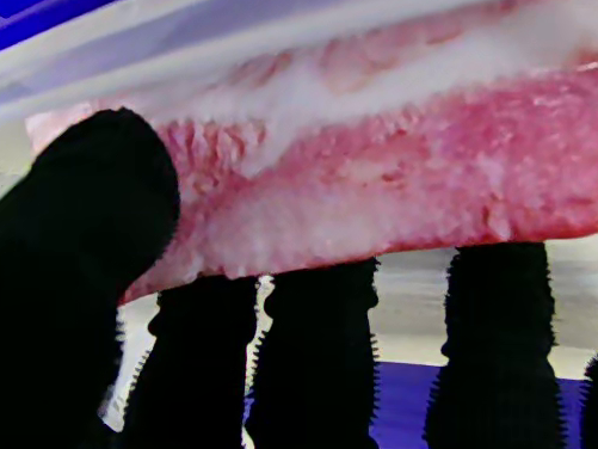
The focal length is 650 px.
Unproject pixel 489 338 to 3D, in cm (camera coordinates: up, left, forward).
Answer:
(-2.1, -3.4, 12.1)

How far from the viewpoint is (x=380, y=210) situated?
103mm

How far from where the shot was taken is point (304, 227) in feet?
0.352

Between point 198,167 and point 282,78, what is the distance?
21mm

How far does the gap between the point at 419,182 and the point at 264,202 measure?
0.026 meters

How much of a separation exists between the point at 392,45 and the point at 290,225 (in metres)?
0.032

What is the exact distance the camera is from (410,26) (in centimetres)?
9.6

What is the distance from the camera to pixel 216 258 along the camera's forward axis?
0.371 ft

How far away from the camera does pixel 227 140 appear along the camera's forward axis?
0.360 ft

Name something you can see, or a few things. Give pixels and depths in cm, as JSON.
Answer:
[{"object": "bacon", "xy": [542, 140], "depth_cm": 9.3}]

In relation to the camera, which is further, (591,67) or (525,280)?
(525,280)

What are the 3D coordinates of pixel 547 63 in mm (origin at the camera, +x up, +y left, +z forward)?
(22, -33, 91)

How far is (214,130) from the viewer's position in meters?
0.111

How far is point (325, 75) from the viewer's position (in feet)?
0.334

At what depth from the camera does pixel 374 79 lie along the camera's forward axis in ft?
0.325

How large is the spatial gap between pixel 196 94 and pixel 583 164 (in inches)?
2.40
